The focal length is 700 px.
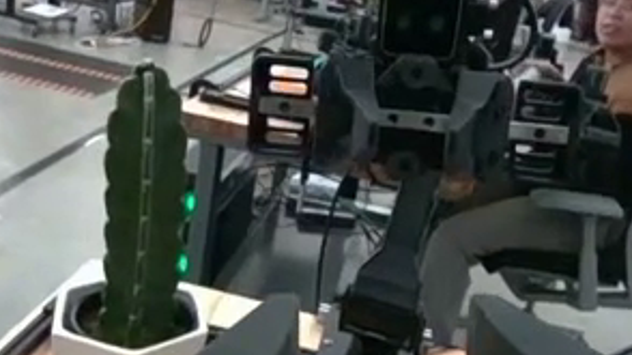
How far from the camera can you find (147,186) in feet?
1.895

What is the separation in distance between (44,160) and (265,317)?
3.675 m

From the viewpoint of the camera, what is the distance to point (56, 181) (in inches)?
129.68

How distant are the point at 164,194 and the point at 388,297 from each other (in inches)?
10.25

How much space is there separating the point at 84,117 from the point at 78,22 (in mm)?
1957

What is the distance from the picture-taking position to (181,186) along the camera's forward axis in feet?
1.982

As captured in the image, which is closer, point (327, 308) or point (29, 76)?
point (327, 308)

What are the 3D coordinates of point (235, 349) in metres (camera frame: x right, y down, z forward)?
(-0.010, 0.021, 0.082)

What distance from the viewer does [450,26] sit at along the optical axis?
38.9cm

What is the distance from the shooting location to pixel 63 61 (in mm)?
5223

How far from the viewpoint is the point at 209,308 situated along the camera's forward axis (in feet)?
2.910

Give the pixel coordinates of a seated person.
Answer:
(618, 72)

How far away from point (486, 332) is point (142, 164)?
50.9cm

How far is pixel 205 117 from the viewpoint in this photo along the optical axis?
1.779 meters

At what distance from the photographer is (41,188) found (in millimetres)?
3185

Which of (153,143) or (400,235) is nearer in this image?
(153,143)

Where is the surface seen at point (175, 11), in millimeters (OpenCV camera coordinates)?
(-1146, -1345, 5768)
